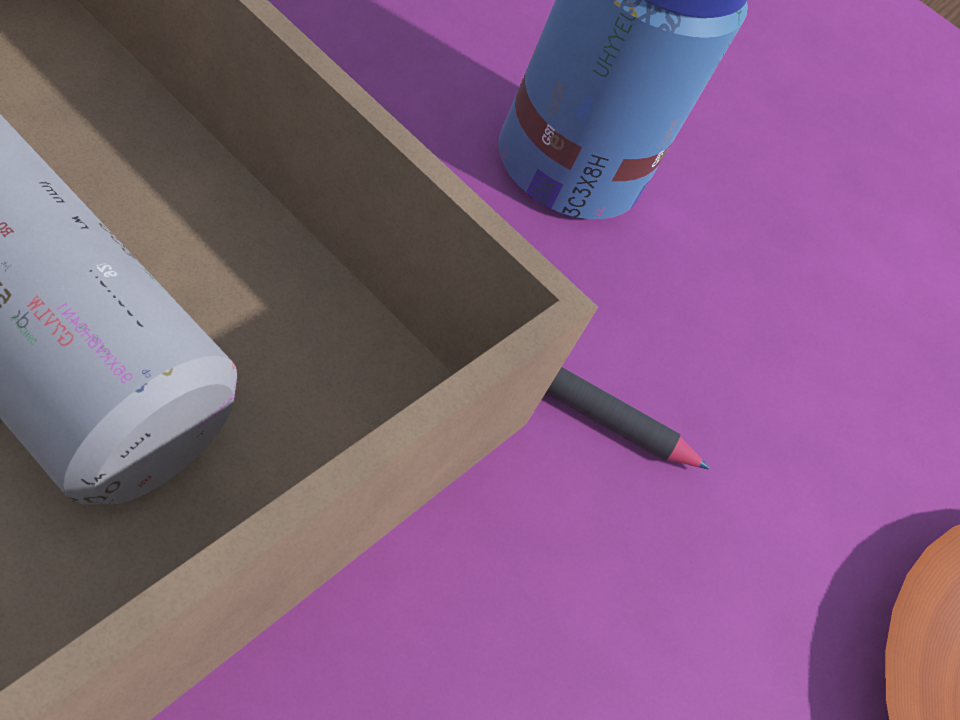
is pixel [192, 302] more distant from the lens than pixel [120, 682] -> Yes
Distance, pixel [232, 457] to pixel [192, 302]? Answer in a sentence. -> Taking depth into account, pixel [232, 457] and pixel [192, 302] are 67 millimetres apart.
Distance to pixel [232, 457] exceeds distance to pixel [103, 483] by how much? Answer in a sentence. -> The additional distance from the camera to pixel [232, 457], beyond pixel [103, 483], is 53 millimetres.
